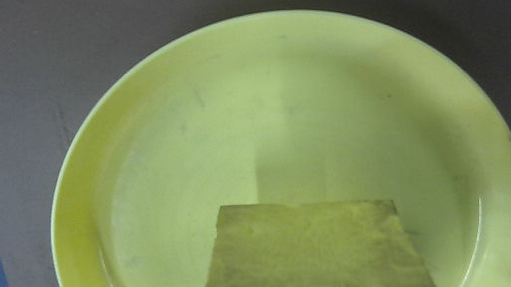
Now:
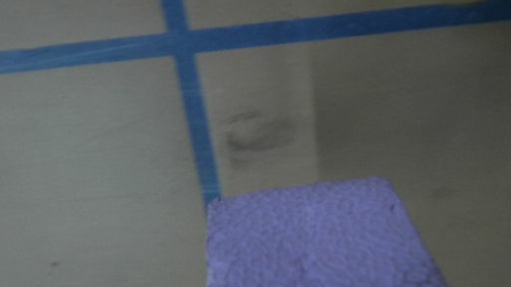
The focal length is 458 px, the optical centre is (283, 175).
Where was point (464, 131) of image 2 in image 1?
out of view
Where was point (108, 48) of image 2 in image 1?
out of view
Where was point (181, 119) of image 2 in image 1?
out of view
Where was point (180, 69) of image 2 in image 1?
out of view
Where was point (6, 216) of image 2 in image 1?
out of view
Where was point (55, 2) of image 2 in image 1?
out of view
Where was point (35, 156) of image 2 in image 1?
out of view
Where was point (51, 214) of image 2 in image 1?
out of view
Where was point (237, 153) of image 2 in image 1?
out of view
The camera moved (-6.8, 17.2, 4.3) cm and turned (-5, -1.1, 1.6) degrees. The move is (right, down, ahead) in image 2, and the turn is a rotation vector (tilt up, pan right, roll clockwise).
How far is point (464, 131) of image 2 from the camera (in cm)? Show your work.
Same point in image 1: out of view, so can't triangulate
Depth by eye ≈ 22.4 cm
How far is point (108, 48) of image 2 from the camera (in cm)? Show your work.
Same point in image 1: out of view, so can't triangulate
Depth by eye ≈ 20.2 cm
